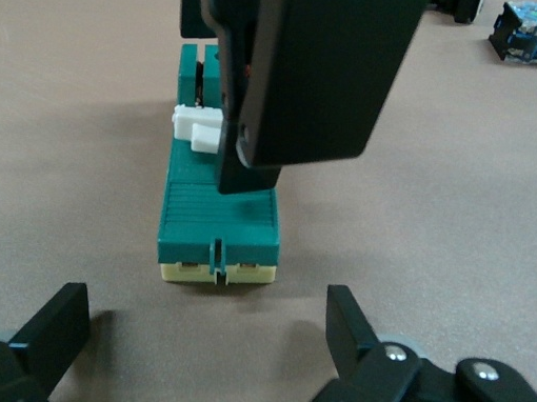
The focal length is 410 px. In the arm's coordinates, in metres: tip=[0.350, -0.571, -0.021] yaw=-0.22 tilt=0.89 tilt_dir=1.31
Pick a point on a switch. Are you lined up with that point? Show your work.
Switch: at (218, 213)
Going straight down, the gripper lands at: (208, 308)
Offset right in the picture ≈ 0.003 m
Offset up in the picture ≈ 0.018 m
Picture right, in the arm's axes = (cos(yaw), sin(yaw)) = (cos(-0.22), sin(-0.22)) = (0.976, -0.218)
Picture up, in the arm's axes = (-sin(yaw), cos(yaw)) = (0.218, 0.976)
Move = offset right × picture right + offset up × picture up = 0.003 × (0.976, -0.218) + 0.018 × (0.218, 0.976) = (0.007, 0.017) m
New position = tip + move = (0.350, -0.571) + (0.007, 0.017) = (0.357, -0.554) m
Length of the move = √(0.007² + 0.017²) = 0.018 m
Lined up (within 0.02 m)? 0.018 < 0.02, so yes
